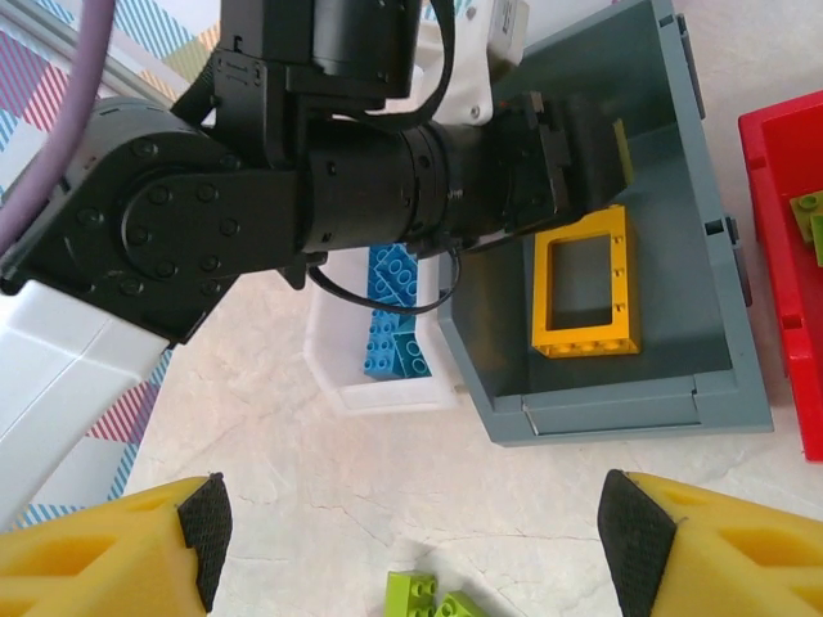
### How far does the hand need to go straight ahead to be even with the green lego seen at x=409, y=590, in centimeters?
15.2 centimeters

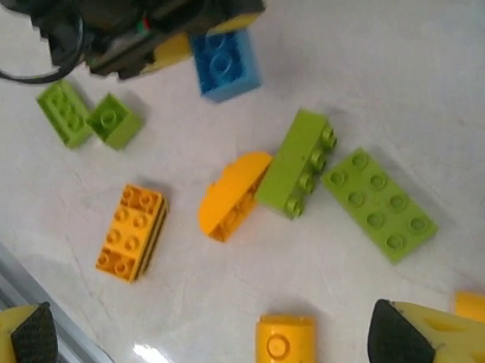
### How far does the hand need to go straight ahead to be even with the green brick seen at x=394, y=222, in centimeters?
14.7 centimeters

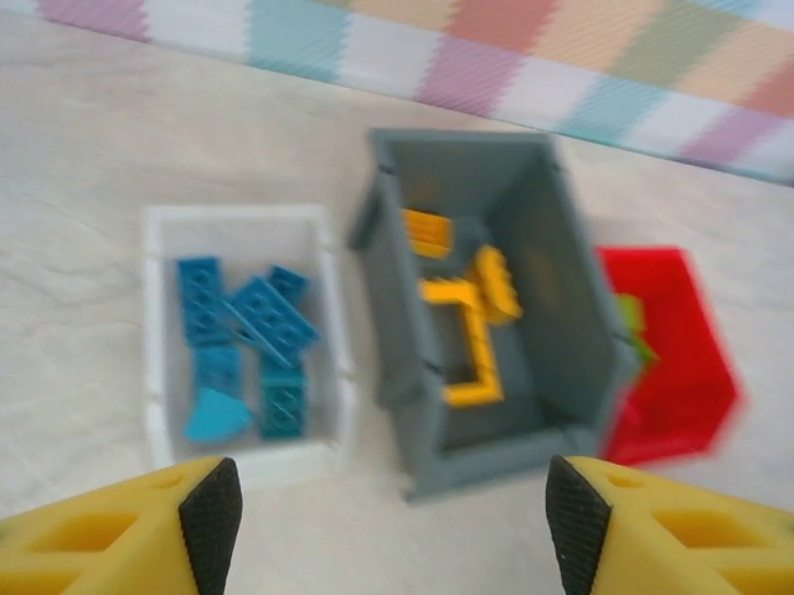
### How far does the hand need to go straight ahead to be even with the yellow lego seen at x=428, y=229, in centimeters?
34.4 centimeters

